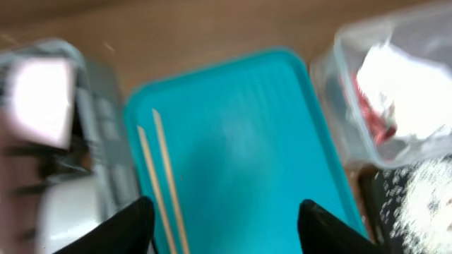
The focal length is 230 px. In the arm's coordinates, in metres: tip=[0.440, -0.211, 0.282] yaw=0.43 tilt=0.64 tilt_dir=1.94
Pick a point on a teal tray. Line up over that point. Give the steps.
Teal tray: pixel (248, 141)
Going straight down, the gripper lands at: (216, 179)
Offset right in the image ≈ 0.051 m
Offset up in the image ≈ 0.063 m
Image right, in the arm's axes = (cos(yaw), sin(yaw)) = (cos(0.43), sin(0.43)) = (0.909, 0.417)
Image up, in the arm's axes = (-sin(yaw), cos(yaw)) = (-0.417, 0.909)
Move = offset right × image right + offset up × image up = 0.051 × (0.909, 0.417) + 0.063 × (-0.417, 0.909) = (0.020, 0.079) m
Goal = tip + move = (0.440, -0.211) + (0.020, 0.079) = (0.460, -0.132) m
Distance to move = √(0.020² + 0.079²) = 0.081 m
Lined up already (within 0.02 m)? 0.081 ≥ 0.02, so no
